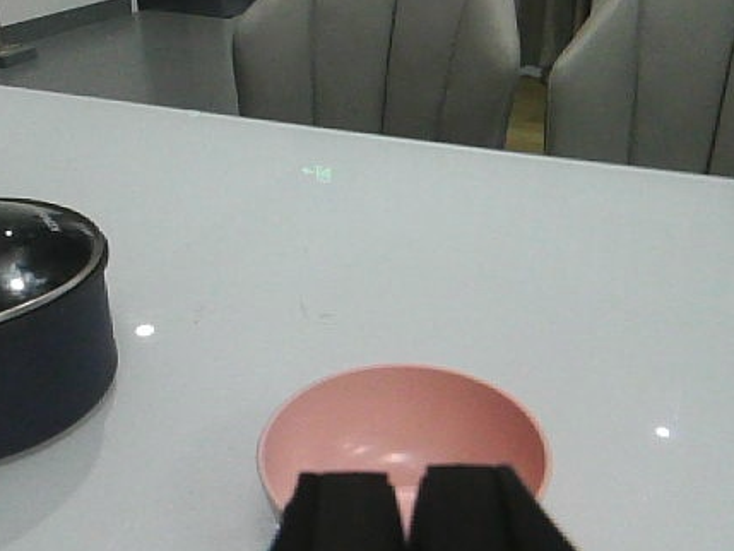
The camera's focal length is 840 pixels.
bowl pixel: [401, 433]
